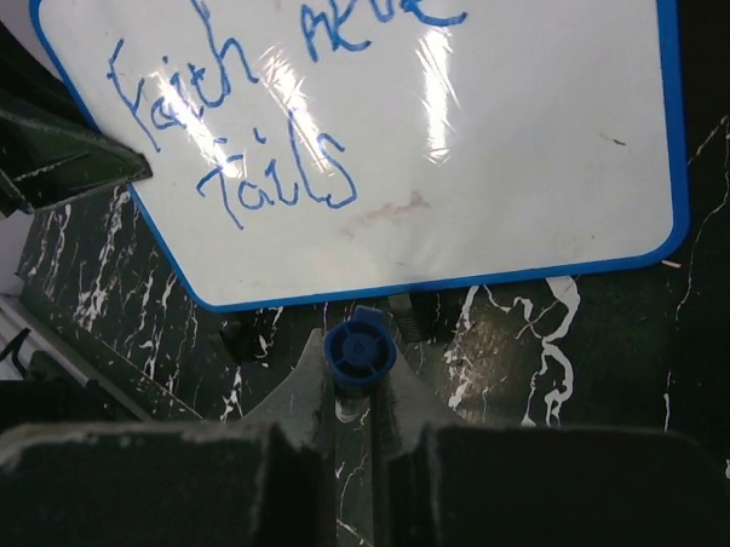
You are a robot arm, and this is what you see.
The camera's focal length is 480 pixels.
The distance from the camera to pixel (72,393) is 478 millimetres.
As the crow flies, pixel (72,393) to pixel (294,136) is 404 millimetres.
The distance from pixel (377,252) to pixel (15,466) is 227 millimetres.
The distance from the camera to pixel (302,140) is 240 millimetres.
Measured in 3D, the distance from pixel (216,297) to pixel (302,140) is 141 millimetres.
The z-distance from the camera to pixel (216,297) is 329 millimetres.
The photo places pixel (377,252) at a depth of 258 millimetres.
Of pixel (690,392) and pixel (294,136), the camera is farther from pixel (294,136).
